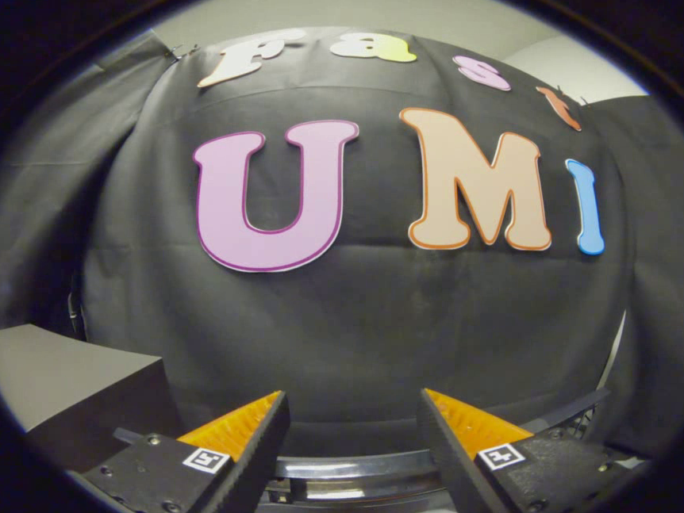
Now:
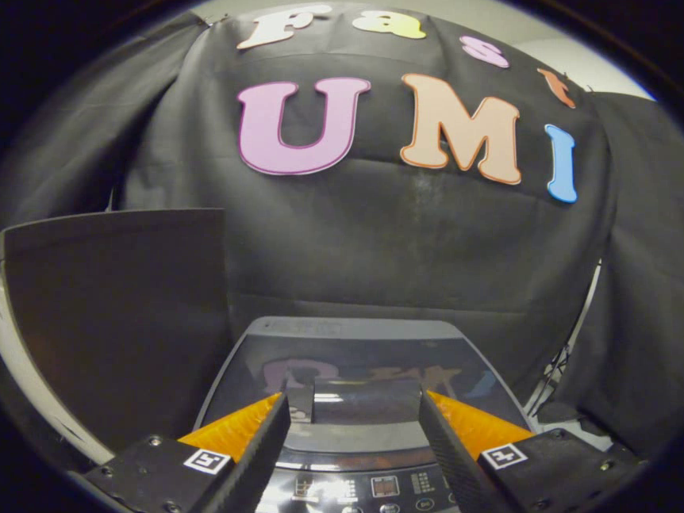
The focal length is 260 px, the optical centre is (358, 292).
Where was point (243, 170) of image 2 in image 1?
[205, 264]
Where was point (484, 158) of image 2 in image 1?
[511, 221]
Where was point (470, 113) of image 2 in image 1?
[489, 159]
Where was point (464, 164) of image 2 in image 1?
[490, 235]
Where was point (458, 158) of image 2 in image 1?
[481, 229]
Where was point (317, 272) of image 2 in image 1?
[313, 392]
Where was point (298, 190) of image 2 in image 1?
[278, 294]
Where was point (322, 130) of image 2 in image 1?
[300, 202]
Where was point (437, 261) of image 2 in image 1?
[461, 364]
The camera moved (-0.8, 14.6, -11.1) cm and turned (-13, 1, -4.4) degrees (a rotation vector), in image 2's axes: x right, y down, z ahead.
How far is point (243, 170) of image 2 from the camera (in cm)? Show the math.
In image 1: (205, 264)
Lens distortion: too large to triangulate
Depth ≈ 47.0 cm
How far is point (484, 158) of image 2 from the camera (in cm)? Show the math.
In image 1: (511, 221)
Lens distortion: too large to triangulate
Depth ≈ 47.9 cm
